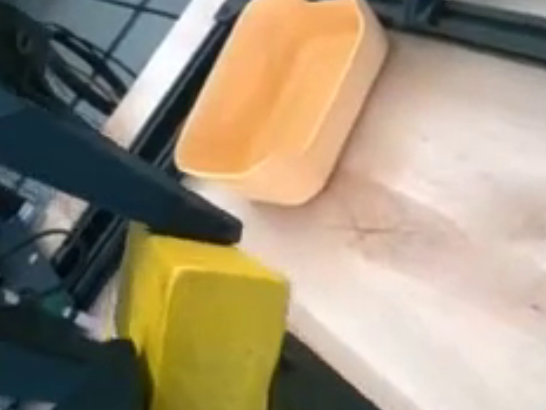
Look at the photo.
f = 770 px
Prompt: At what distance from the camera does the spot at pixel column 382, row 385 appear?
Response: 16.4 in from the camera.

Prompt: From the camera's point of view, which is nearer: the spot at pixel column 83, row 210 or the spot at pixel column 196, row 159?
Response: The spot at pixel column 196, row 159, I think.

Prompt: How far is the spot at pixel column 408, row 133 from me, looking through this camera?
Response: Depth: 19.5 in.

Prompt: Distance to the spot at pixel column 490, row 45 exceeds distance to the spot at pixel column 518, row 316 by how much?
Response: 3.3 in.

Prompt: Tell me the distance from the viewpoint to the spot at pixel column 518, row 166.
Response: Looks like 17.1 in.

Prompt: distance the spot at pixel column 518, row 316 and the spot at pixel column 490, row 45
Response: Best guess: 6.5 in.

